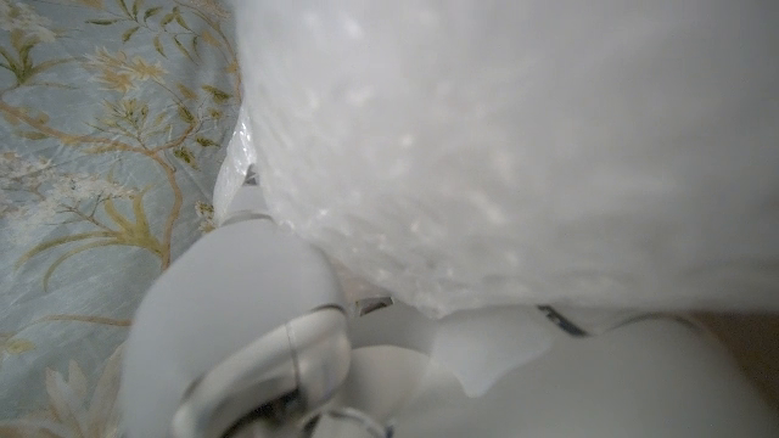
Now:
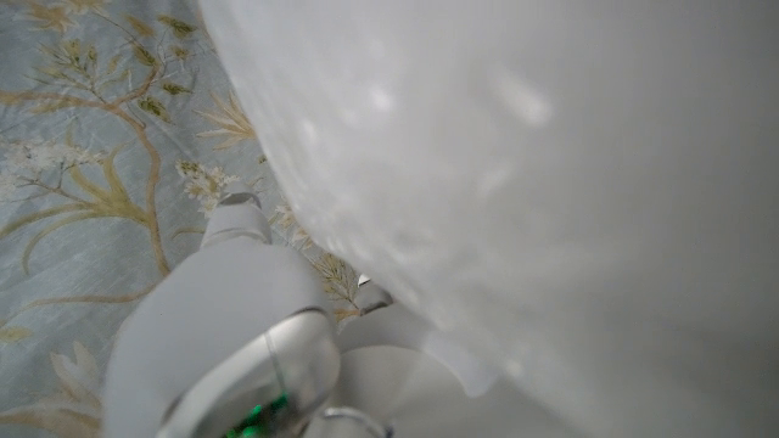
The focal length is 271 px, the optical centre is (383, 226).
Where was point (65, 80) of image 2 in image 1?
[117, 129]
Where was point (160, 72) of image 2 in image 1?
[196, 128]
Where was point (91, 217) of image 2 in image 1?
[113, 244]
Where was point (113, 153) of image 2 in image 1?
[144, 191]
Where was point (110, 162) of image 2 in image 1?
[139, 198]
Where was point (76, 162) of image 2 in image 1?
[111, 196]
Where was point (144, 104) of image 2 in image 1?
[178, 152]
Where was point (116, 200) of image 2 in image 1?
[138, 231]
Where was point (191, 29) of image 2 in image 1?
[227, 97]
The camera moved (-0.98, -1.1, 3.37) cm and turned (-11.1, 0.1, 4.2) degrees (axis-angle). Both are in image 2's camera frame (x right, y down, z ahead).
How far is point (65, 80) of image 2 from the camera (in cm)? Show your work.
Same point in image 1: (117, 129)
Lens distortion: small, but non-square pixels can throw off triangulation
Depth by eye ≈ 34.6 cm
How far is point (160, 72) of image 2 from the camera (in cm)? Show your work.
Same point in image 1: (196, 128)
Lens distortion: small, but non-square pixels can throw off triangulation
Depth by eye ≈ 41.1 cm
